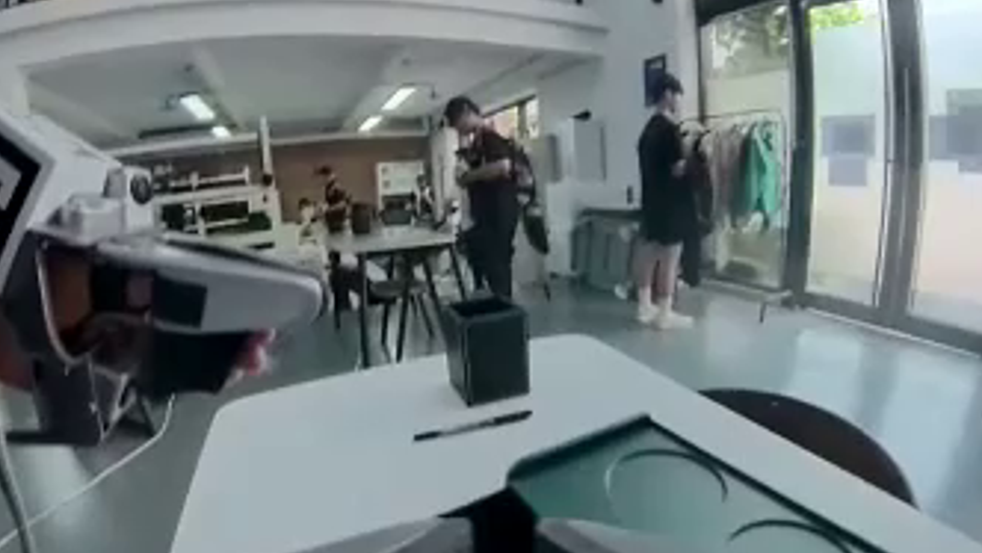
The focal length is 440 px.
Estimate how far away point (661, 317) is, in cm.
303.6
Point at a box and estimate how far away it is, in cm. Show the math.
Pixel: (489, 338)
Opposite edges: (448, 350), (527, 350)
Size in the image = 527 - 448 = 79 px
Physical size ~ 9.9 cm
Distance from the camera = focal length * physical size / size in the image = 440 * 9.9 / 79 = 55.1 cm
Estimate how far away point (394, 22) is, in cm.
335.8
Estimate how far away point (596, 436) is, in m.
0.344
